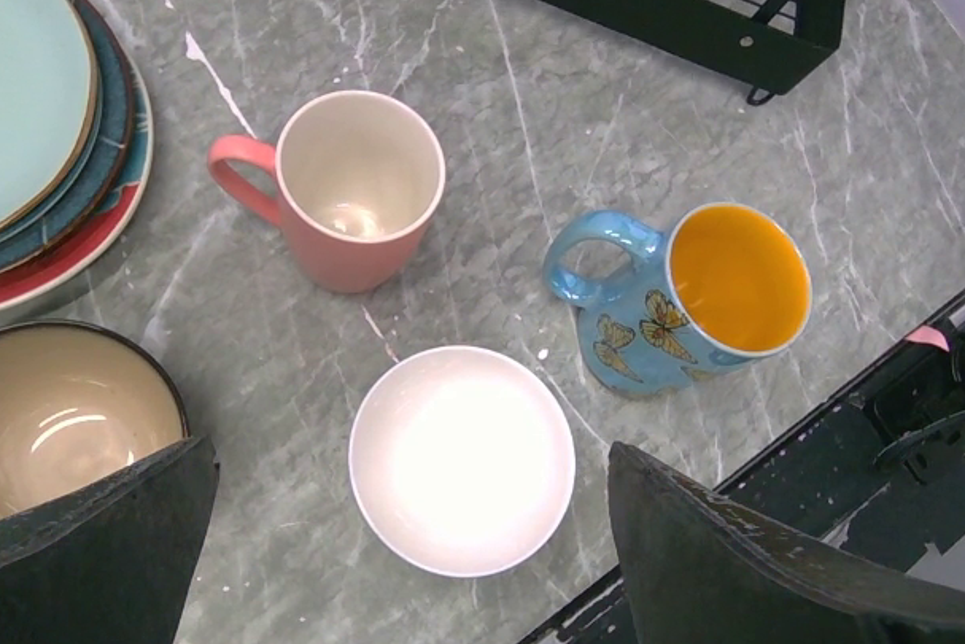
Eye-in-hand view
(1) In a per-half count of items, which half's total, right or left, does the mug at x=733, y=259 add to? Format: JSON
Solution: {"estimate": "right"}
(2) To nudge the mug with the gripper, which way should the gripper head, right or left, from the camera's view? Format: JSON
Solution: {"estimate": "right"}
